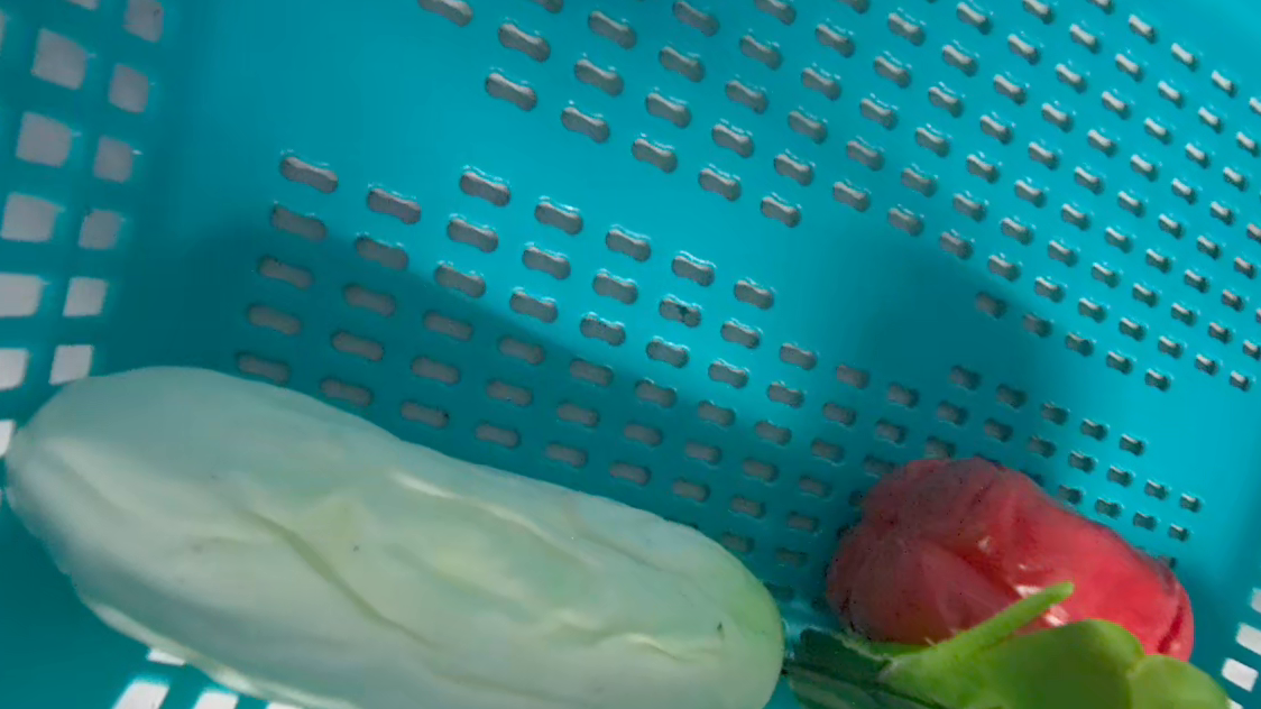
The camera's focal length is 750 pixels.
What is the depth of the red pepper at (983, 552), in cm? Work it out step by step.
True size ~ 7.3 cm
Opposite edges: (840, 545), (1166, 563)
Size in pixels = sqrt((1166 - 840)**2 + (563 - 545)**2) = 326 px
Depth = focal length * true size / size in pixels = 750 * 7.3 / 326 = 16.8 cm
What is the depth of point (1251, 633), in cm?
23.2
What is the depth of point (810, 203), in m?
0.173
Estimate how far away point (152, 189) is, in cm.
13.4
